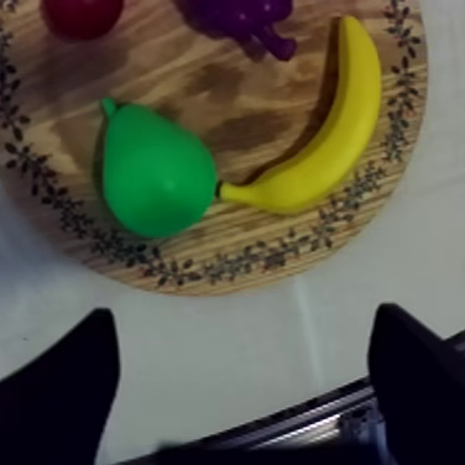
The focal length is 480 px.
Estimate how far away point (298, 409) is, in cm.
41.0
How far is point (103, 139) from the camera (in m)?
0.317
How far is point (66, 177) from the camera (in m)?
0.313
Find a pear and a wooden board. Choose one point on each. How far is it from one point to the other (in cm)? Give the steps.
Pear: at (156, 179), depth ≈ 27.6 cm
Wooden board: at (251, 100), depth ≈ 33.2 cm
Offset across the image ≈ 8.6 cm
Depth offset = 33.2 - 27.6 = 5.6 cm
Total distance = √(offset across the image² + depth offset²) = √(8.6² + 5.6²) = 10.3 cm
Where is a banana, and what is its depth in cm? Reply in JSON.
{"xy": [294, 184], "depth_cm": 32.5}
